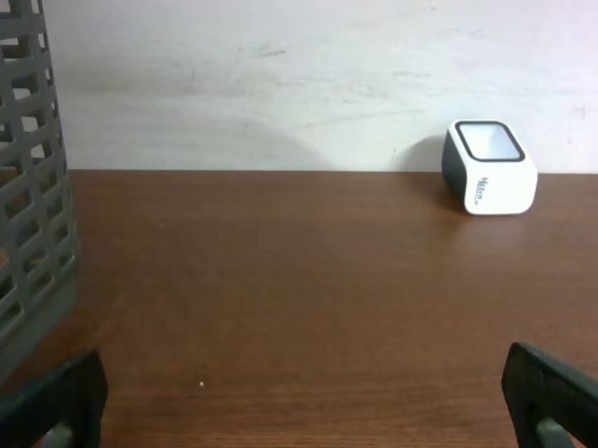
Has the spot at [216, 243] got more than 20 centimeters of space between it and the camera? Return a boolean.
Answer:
true
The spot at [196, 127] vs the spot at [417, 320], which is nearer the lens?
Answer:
The spot at [417, 320] is closer.
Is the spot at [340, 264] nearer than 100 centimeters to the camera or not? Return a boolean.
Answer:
true
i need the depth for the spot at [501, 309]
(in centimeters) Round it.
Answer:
The depth is 36 centimeters.
